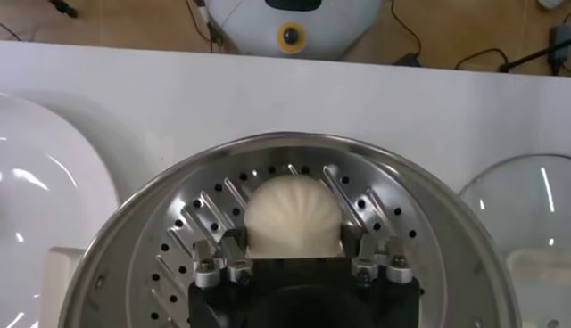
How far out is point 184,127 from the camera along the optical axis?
38.7 centimetres

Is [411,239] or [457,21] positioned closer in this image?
[411,239]

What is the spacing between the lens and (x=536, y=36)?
1.18 metres

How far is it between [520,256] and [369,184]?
287 mm

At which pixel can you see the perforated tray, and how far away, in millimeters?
(192, 227), 252 millimeters

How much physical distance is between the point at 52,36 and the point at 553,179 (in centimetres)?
149.8

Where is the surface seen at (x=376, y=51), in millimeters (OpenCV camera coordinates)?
(347, -461, 1145)

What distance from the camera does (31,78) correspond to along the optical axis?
14.52 inches

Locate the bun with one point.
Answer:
[292,216]

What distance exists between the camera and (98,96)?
0.38 m

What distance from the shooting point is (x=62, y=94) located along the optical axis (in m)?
0.37

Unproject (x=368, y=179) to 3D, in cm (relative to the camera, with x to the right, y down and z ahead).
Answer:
(6.9, 0.9, 25.1)

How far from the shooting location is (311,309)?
123 millimetres

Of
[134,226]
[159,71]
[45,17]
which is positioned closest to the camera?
[134,226]

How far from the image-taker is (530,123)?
408 millimetres

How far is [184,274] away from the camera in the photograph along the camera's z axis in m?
0.26

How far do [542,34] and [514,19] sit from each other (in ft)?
0.44

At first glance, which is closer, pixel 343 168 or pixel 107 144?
pixel 343 168

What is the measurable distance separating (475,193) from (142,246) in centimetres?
41.8
